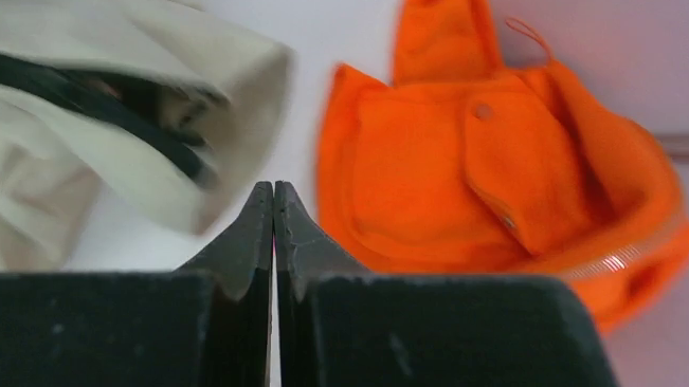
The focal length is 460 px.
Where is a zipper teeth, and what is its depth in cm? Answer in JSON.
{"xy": [616, 261], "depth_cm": 32.2}
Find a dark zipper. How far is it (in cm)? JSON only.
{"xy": [58, 85], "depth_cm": 16.0}
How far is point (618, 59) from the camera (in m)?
0.499
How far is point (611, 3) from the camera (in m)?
0.468
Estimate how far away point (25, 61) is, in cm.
15.7
